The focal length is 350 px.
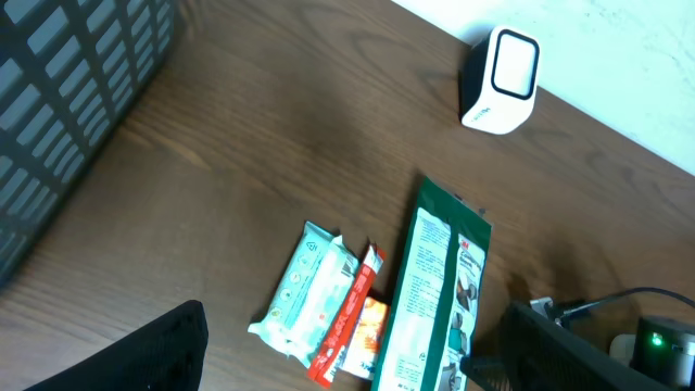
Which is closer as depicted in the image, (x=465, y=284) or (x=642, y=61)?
(x=465, y=284)

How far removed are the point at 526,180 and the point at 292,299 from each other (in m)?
0.39

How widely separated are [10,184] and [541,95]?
67.2cm

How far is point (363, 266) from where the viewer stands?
0.38 m

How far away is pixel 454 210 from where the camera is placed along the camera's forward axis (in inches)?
17.67

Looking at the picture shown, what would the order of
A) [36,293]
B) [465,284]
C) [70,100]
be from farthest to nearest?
[465,284] > [36,293] > [70,100]

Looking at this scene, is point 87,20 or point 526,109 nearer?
point 87,20

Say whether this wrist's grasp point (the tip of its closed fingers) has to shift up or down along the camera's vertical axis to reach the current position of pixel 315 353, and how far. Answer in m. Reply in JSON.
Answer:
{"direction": "down", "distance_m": 0.117}

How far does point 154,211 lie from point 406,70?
0.37 meters

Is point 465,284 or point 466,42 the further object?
point 466,42

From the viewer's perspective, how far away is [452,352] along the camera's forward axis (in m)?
0.39

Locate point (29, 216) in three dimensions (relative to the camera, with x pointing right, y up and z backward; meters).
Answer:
(-0.228, -0.015, -0.248)

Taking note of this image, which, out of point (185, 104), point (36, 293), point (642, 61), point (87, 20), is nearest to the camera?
point (87, 20)

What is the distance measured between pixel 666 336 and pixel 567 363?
1.157 ft

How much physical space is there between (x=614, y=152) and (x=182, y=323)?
752 mm

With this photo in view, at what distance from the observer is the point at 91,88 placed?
0.24 metres

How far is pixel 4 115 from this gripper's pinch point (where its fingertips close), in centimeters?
20.0

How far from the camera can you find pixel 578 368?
0.211ft

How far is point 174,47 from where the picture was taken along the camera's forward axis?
0.39m

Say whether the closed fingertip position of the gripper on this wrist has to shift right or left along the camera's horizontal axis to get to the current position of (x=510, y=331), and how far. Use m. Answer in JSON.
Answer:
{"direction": "right", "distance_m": 0.042}

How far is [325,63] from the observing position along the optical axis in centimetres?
45.6

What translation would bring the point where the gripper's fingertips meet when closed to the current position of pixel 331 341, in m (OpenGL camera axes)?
(-0.017, -0.106, -0.243)

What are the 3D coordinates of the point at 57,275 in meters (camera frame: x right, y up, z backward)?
(-0.253, -0.068, -0.301)

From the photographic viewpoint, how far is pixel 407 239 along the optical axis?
0.40m

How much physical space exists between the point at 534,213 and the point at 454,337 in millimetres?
240

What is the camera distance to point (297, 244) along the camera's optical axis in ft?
1.25

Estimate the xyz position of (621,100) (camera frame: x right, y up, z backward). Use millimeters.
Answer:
(455, 160, -584)
